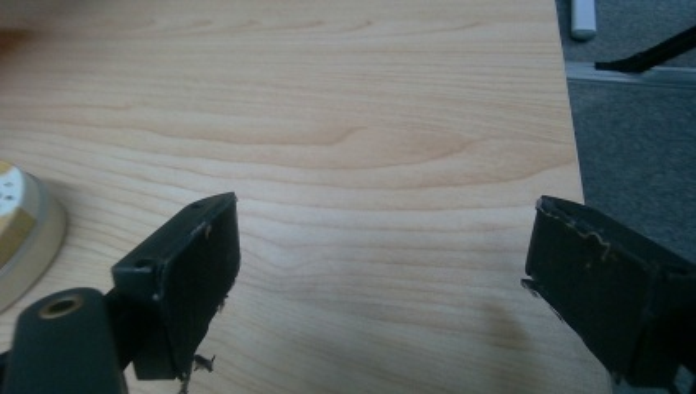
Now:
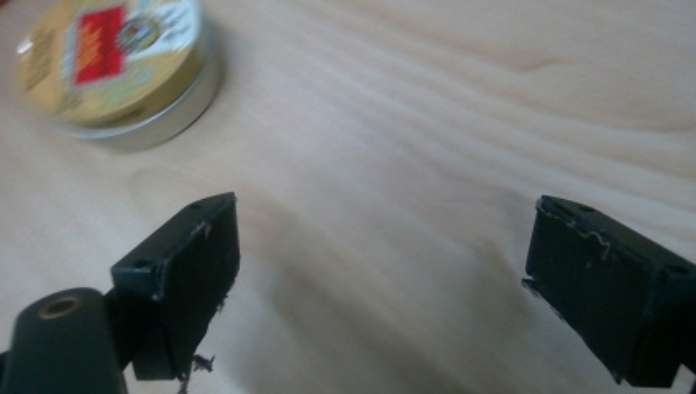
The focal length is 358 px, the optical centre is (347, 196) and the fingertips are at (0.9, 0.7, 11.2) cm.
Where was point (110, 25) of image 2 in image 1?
out of view
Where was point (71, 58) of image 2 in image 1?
out of view
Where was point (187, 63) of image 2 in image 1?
[15, 223]
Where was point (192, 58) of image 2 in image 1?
[21, 217]
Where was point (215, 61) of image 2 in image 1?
[57, 213]
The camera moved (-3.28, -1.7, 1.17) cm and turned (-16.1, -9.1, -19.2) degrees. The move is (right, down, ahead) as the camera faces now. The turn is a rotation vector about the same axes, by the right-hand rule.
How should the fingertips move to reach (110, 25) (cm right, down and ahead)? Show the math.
Match in image 1: out of view, so can't triangulate
Depth ≈ 13.3 cm
Right of the camera = (x - centre x) * depth / focal length = (110 - 347) * 13.3 / 358 = -8.8 cm
Down from the camera = (y - centre y) * depth / focal length = (25 - 196) * 13.3 / 358 = -6.4 cm
Offset = (right, down, depth) - fingertips = (-8.8, -6.4, 13.3) - (0.9, 0.7, 11.2) = (-9.7, -7.1, 2.1) cm
If I closed now, would that point be between the fingertips? no
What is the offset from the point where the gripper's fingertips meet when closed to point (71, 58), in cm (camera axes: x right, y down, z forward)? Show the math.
Match in image 1: out of view, so can't triangulate
Depth ≈ 12.8 cm
Right of the camera = (x - centre x) * depth / focal length = (71 - 347) * 12.8 / 358 = -9.9 cm
Down from the camera = (y - centre y) * depth / focal length = (58 - 196) * 12.8 / 358 = -4.9 cm
Offset = (right, down, depth) - fingertips = (-9.9, -4.9, 12.8) - (0.9, 0.7, 11.2) = (-10.8, -5.6, 1.6) cm
If I closed now, would that point be between the fingertips? no
